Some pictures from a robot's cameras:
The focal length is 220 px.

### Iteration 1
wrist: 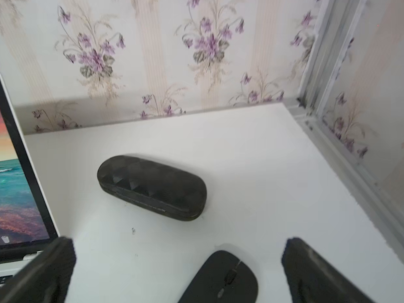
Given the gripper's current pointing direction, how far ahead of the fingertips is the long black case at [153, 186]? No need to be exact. 16 centimetres
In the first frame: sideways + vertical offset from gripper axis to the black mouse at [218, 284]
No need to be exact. 4 centimetres to the right, then 14 centimetres down

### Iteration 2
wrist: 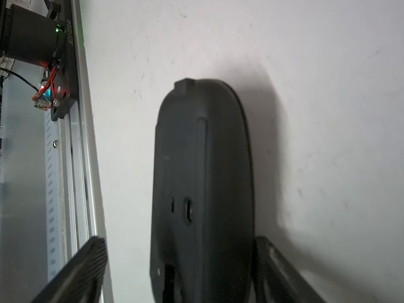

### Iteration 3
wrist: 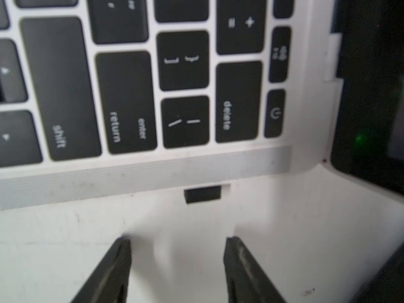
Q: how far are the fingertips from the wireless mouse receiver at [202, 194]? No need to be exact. 3 centimetres
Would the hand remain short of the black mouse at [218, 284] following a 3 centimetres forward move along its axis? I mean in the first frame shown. Yes
